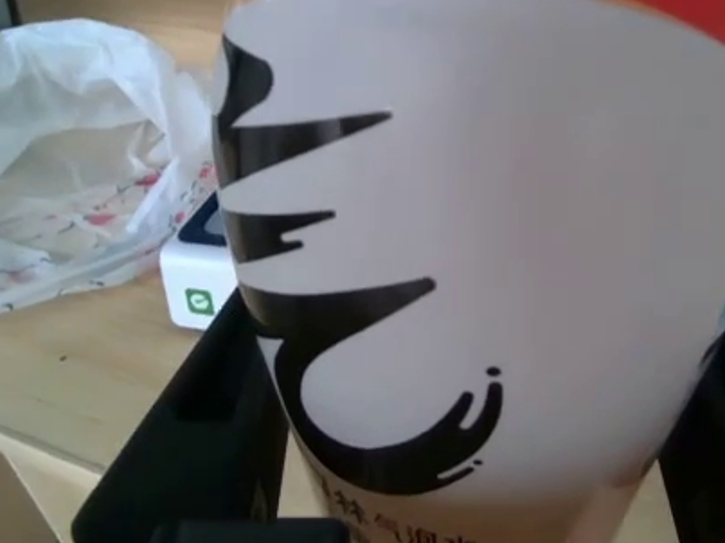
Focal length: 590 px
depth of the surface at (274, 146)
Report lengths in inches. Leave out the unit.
2.6

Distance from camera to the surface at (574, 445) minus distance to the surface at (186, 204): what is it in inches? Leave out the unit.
-15.5

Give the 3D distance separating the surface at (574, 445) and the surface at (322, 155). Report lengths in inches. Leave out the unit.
1.9

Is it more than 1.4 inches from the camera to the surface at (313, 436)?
Yes

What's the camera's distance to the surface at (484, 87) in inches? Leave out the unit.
2.2

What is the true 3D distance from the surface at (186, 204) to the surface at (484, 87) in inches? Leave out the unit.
17.3

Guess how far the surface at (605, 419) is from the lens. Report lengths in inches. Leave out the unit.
2.9

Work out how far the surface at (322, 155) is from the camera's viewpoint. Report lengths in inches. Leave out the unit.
2.5

